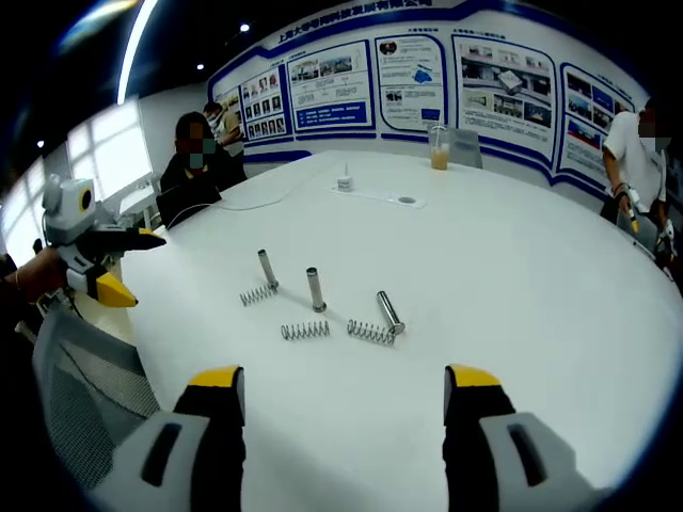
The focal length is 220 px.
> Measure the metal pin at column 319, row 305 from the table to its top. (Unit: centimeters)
It stands 5.7 cm high.
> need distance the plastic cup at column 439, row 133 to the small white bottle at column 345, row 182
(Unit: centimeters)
~45.2 cm
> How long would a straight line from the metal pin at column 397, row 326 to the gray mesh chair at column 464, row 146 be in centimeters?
Just about 172.8 cm.
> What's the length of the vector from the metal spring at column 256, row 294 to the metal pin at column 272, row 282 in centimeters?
Roughly 3.0 cm in a straight line.
